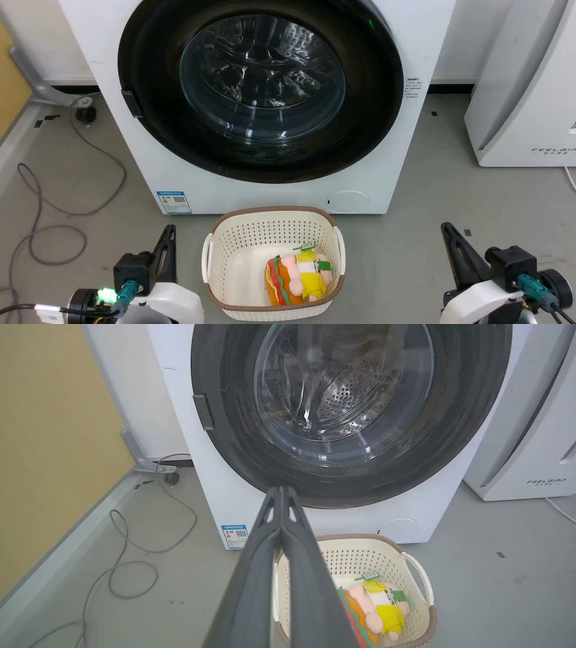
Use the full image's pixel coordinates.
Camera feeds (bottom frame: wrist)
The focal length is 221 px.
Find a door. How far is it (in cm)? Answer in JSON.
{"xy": [225, 437], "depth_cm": 40.5}
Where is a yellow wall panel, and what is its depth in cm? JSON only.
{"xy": [49, 450], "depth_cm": 66.8}
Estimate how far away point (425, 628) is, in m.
0.374
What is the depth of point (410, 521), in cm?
58.2
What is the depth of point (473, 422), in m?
0.359
